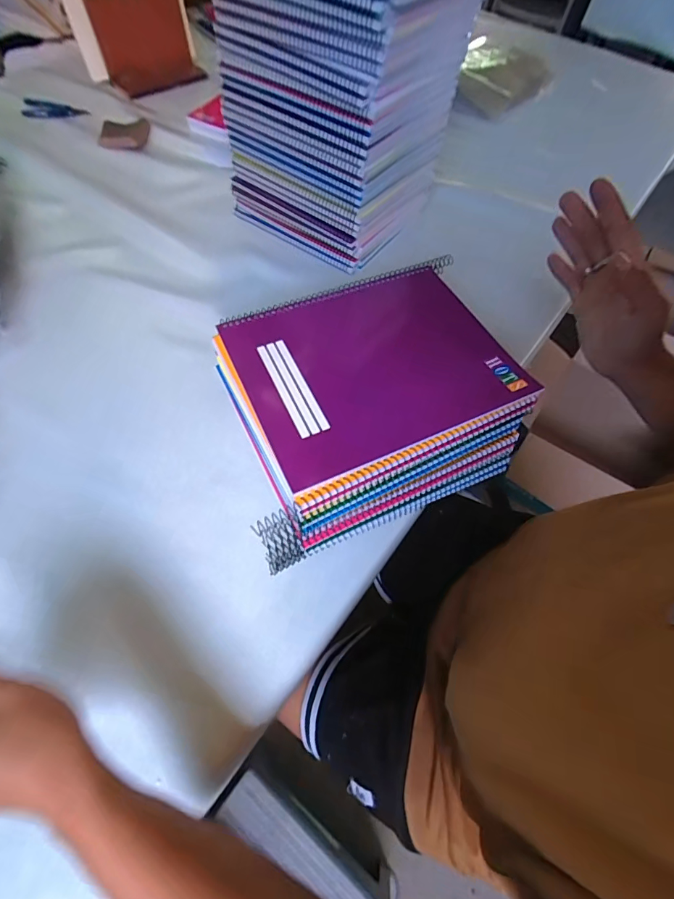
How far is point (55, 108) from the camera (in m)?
0.81
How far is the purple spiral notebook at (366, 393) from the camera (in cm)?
38.8
